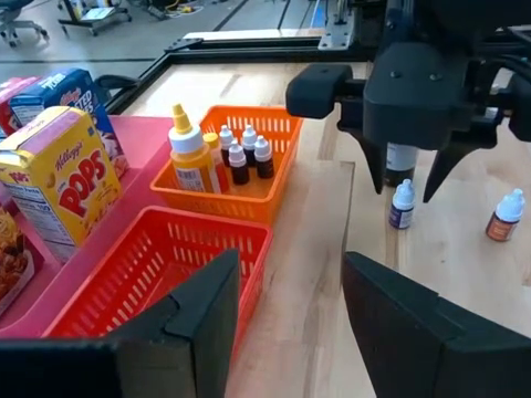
(1) Toward the pink tray at <141, 132> in the image: is the orange basket at <249, 203> moved up or down?
1) down
2) up
Solution: 2)
(2) If the pink tray at <141, 132> were picked up and set down at the orange basket at <249, 203>, which way would it have moved across the image: left or right?
1) left
2) right
Solution: 2)
